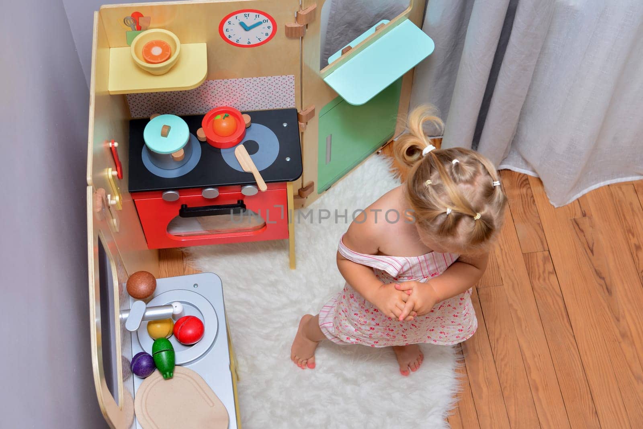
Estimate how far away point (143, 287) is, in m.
1.093
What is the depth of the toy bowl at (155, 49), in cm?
124.7
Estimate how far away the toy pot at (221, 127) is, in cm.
138.2
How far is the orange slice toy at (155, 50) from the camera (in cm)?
123.9
